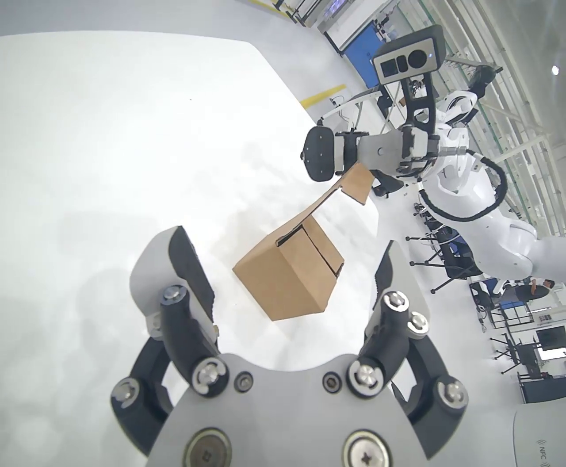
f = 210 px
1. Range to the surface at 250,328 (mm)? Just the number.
228
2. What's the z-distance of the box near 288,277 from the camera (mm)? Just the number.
202
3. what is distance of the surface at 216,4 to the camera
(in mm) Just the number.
1891
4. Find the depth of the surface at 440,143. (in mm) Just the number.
264
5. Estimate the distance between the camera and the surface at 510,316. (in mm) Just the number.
4037
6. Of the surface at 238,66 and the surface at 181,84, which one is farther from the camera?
surface at 238,66
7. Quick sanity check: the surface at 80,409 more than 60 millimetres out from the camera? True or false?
true
